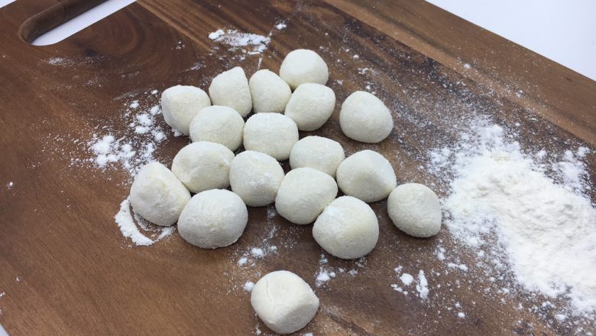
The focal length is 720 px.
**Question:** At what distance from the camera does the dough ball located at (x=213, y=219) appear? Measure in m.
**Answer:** 0.291 m

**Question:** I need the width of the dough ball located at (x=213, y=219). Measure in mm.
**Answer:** 29 mm

